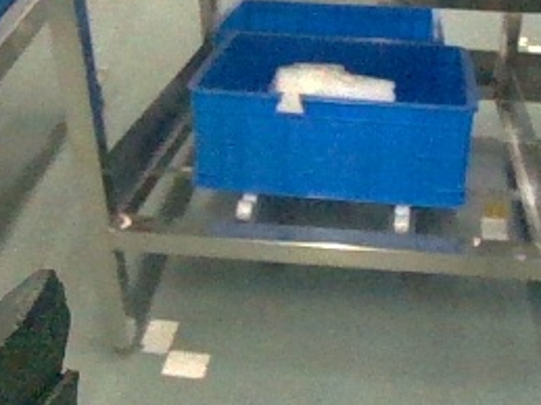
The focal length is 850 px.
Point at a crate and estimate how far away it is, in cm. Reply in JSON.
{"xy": [347, 149], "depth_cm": 125.2}
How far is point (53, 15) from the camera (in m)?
1.050
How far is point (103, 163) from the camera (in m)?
1.178
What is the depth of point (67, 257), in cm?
156.9
